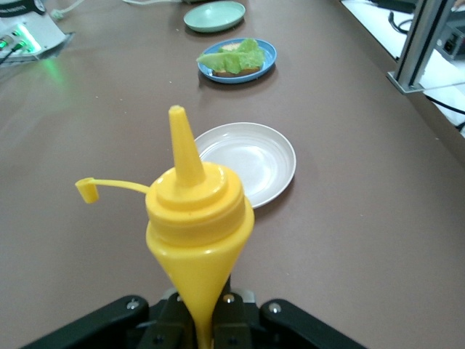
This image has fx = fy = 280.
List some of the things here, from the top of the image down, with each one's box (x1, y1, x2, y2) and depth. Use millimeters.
- metal post: [388, 0, 455, 94], 476 mm
- light green plate: [184, 1, 246, 33], 922 mm
- blue plate: [198, 38, 277, 84], 699 mm
- sandwich with lettuce: [197, 39, 265, 77], 663 mm
- white plate: [195, 122, 296, 208], 492 mm

